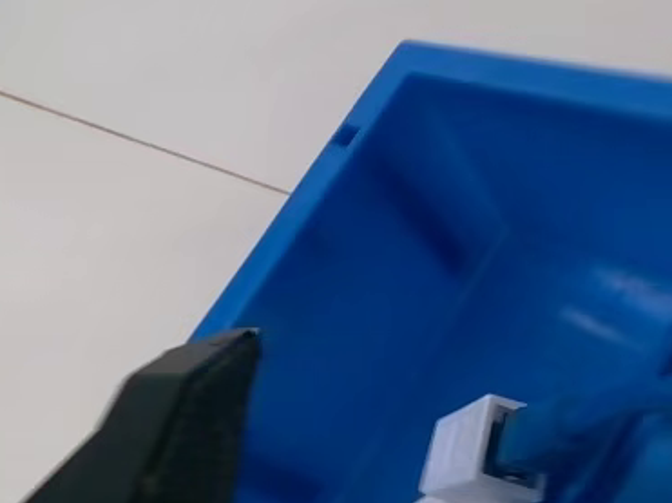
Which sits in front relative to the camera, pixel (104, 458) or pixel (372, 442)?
pixel (104, 458)
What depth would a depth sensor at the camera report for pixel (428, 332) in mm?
246 mm
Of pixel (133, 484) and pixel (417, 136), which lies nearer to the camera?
pixel (133, 484)
